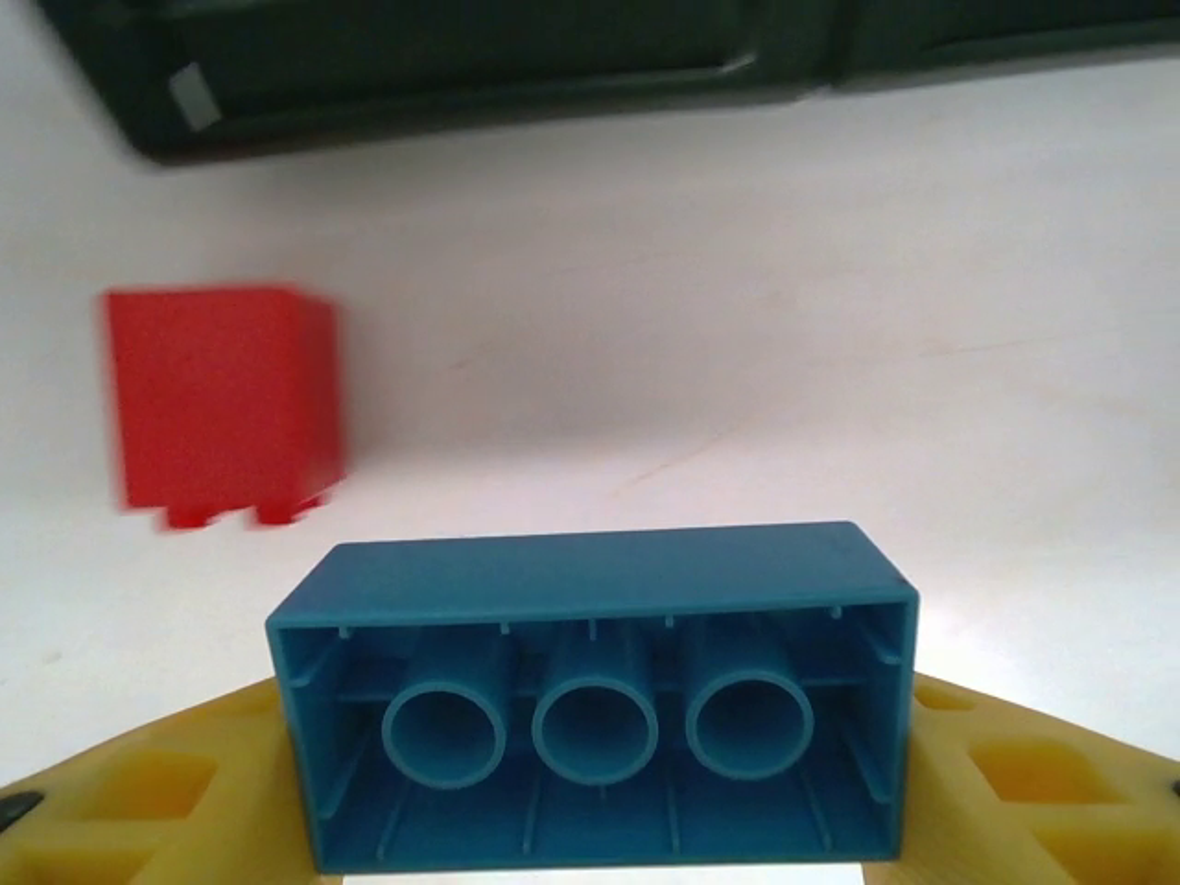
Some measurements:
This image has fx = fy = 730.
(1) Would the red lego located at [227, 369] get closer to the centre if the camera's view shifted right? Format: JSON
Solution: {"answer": "no"}
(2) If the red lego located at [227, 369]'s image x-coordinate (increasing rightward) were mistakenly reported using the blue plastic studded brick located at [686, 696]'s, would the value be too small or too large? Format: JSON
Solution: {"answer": "too large"}
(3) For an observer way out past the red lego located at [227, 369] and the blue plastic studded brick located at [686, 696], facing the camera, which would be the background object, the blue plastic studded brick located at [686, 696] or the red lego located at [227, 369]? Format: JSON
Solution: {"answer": "the blue plastic studded brick"}
